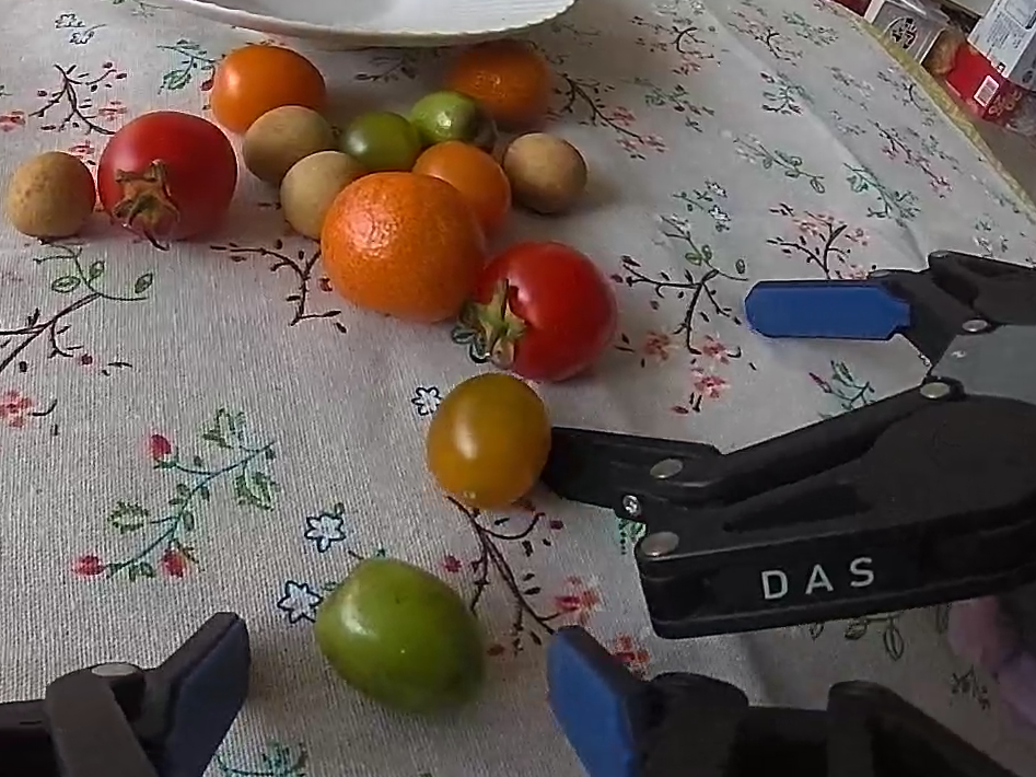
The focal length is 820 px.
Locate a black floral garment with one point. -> There isn't a black floral garment in this view.
How wide is the green fruit seen at [402, 633] where the fingers would close on it? -> It's about 33 millimetres across.
Where in the image can you see a red tomato? -> [549, 308]
Give the pixel coordinates of a yellow-orange tomato. -> [489, 439]
